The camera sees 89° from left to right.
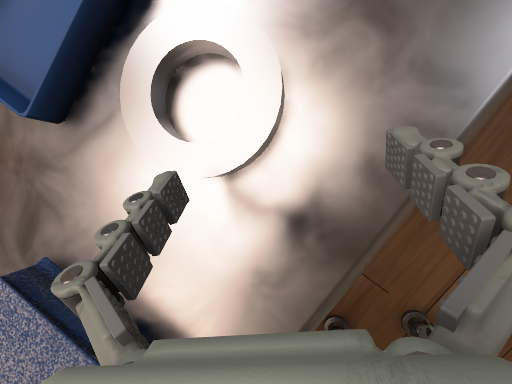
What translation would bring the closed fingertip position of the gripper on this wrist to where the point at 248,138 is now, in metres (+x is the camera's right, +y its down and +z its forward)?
(-0.017, -0.026, 0.042)

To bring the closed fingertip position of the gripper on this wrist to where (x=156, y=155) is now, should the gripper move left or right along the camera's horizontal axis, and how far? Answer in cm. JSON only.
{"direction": "left", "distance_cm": 9.1}

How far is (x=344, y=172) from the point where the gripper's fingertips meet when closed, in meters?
0.077

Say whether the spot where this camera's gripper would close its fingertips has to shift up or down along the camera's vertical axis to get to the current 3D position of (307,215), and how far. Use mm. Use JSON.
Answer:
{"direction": "down", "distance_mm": 32}

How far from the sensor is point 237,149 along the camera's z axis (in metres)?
0.192

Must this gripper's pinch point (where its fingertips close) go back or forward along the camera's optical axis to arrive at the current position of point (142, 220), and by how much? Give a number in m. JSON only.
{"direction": "back", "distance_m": 0.031}

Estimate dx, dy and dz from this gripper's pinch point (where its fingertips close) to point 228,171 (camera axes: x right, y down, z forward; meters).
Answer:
(-0.033, -0.002, 0.046)

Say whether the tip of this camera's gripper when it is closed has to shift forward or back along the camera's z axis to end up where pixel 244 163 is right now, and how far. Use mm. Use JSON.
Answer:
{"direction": "forward", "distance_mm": 47}

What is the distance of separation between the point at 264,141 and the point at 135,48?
12.6 centimetres

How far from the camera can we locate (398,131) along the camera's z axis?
0.123 meters

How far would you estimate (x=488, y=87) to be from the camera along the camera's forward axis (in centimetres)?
17.9

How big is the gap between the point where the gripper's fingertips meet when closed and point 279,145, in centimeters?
6.5

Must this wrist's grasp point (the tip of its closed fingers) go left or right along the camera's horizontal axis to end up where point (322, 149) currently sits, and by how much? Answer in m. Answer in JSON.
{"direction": "right", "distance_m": 0.040}

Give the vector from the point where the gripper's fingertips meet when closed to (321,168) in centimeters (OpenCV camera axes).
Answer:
(3.9, -0.5, 5.5)

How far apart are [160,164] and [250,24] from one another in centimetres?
12.3

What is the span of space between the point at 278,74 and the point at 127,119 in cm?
12.4

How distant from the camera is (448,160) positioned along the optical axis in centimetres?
9.9

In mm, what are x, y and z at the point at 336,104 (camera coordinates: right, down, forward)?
(62, -67, 198)

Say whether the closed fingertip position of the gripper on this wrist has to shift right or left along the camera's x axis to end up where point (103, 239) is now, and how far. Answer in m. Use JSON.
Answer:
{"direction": "left", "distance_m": 0.075}

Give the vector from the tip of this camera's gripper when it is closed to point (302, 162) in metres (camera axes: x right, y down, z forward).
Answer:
(0.025, -0.010, 0.057)
